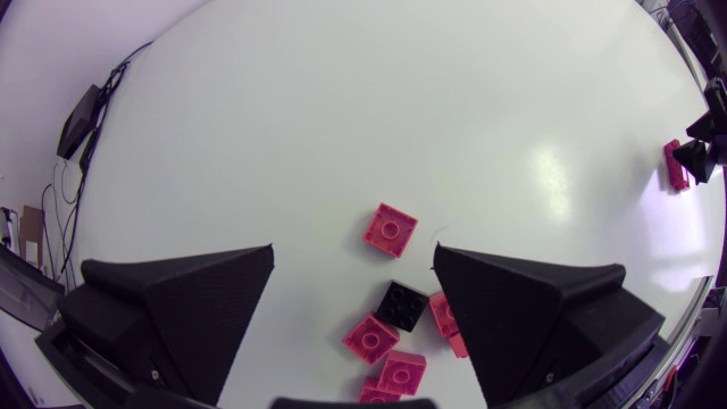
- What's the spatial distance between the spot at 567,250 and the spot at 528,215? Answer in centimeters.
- 5.7 centimetres.
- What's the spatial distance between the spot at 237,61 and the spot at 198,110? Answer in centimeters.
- 8.6 centimetres.
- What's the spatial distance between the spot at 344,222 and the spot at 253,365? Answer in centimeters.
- 17.2 centimetres.
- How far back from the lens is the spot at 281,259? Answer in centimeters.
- 21.9 centimetres.
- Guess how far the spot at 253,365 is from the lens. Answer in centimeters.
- 19.4 centimetres.
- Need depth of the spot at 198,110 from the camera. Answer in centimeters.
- 29.2 centimetres.
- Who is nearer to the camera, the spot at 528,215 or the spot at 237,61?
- The spot at 528,215.
